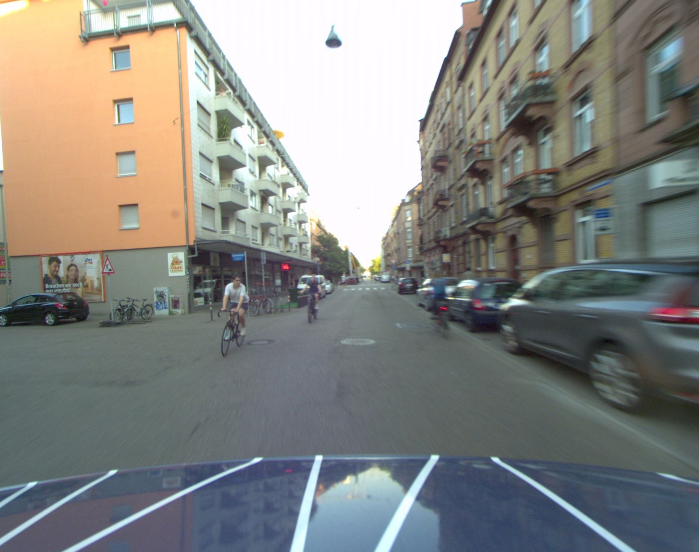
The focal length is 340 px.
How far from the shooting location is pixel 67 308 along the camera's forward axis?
1398 cm

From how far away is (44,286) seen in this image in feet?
56.4

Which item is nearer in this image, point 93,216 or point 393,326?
point 393,326

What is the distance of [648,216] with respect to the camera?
9.81 metres

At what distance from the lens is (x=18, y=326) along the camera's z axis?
1455 cm

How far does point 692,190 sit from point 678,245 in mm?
2061

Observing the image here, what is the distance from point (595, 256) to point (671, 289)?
10113 mm

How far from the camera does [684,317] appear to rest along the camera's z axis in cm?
338

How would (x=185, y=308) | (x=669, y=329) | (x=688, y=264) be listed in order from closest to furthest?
1. (x=669, y=329)
2. (x=688, y=264)
3. (x=185, y=308)

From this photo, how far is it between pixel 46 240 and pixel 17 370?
1464cm

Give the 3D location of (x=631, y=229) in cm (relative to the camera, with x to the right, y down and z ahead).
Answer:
(763, -126, 1016)

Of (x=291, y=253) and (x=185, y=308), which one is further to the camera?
(x=291, y=253)

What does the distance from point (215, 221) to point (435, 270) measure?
24.6 m

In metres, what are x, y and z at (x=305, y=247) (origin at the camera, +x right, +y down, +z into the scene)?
(-6.43, -3.98, 47.96)

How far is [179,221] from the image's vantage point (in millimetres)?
16747

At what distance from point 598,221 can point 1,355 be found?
16.8 meters

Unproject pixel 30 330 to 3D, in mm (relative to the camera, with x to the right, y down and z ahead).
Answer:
(-13761, 2323, 13471)

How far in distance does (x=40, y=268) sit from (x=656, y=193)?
82.4ft

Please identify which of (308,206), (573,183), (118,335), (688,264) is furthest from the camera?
(308,206)

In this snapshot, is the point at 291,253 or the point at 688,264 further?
the point at 291,253

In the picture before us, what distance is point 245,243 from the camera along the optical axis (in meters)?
21.4

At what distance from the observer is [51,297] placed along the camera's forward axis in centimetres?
1385

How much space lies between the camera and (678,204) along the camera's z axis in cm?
907
